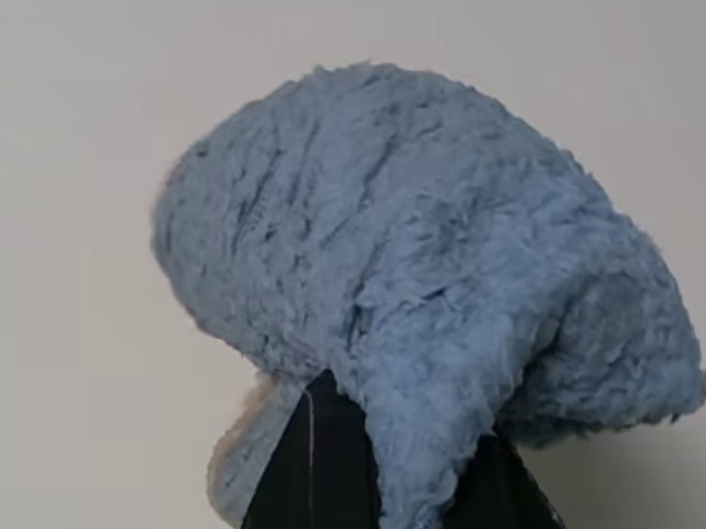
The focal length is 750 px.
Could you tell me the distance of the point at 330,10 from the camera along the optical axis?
37.3cm

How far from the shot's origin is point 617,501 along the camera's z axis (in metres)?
0.240

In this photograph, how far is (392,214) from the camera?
11.2 centimetres

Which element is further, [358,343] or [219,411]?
[219,411]

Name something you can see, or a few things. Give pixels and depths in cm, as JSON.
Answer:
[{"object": "rag", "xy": [413, 261], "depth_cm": 10.6}]

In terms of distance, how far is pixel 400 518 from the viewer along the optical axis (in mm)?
87

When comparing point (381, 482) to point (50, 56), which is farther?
point (50, 56)

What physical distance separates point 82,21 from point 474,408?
1.138 feet

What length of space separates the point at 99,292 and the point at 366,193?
7.89 inches

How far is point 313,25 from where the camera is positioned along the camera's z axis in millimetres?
367

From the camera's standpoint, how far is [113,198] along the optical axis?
1.031 feet

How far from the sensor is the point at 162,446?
252 mm

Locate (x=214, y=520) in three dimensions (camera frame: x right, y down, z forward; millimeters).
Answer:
(-46, 84, 237)

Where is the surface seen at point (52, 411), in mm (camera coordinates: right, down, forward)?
(-108, 53, 261)

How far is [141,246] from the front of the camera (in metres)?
0.300

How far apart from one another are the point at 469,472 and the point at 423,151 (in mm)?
51

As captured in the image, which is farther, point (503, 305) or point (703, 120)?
point (703, 120)

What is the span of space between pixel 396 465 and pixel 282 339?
4.1cm
